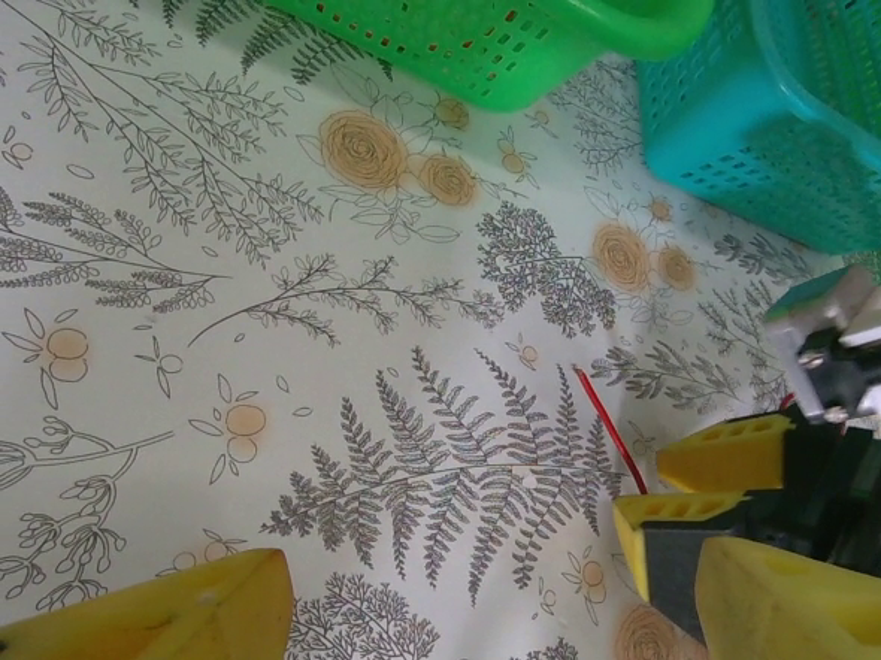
Operator: Rotating the image by a full turn, which half holds the teal basket at (804, 118), right or left?
Robot: right
Operator: Which way should the gripper drift, right or left, to bump into the teal basket at (804, 118)?
Robot: right
